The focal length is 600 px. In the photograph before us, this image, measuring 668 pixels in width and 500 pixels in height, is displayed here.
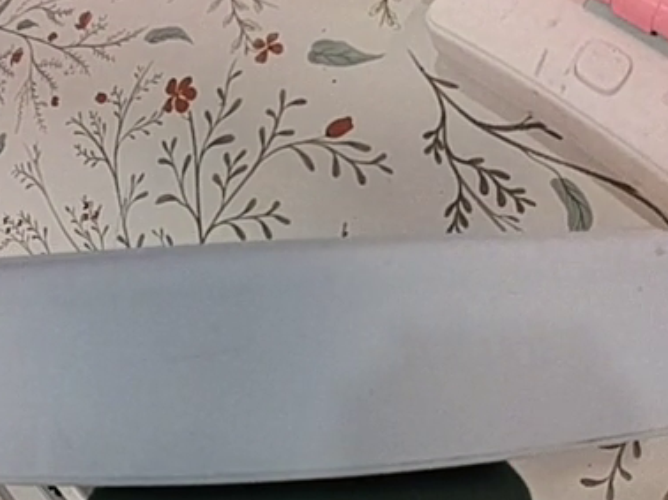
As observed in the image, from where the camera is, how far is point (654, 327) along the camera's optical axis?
0.07 metres

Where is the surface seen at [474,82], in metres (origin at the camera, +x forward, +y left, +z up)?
(0.212, -0.051, 0.062)

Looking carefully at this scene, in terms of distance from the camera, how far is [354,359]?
0.07 metres

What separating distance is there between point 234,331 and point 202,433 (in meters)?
0.01

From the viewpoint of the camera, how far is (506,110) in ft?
0.67

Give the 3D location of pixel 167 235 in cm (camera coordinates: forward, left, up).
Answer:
(24.8, 7.0, 0.7)

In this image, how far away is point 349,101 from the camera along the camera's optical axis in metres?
0.23

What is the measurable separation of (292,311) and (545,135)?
162 mm

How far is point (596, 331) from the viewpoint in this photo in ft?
0.22

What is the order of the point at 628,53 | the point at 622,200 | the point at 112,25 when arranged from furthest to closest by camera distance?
the point at 112,25, the point at 622,200, the point at 628,53

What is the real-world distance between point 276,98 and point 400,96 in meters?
0.05

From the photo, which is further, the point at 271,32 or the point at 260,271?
the point at 271,32

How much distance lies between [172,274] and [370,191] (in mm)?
159

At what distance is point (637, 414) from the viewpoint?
68 mm

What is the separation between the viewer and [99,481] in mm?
62

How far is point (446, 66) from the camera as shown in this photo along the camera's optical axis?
0.22 meters

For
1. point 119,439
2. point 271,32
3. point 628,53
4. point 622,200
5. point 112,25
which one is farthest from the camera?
point 112,25

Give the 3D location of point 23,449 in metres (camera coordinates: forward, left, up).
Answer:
(0.061, 0.036, -0.023)

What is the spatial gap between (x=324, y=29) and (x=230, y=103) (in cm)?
5.0

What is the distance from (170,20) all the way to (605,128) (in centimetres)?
20.7

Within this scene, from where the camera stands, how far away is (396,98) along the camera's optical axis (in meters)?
0.22

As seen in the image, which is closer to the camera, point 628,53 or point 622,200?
point 628,53

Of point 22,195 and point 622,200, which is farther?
point 22,195
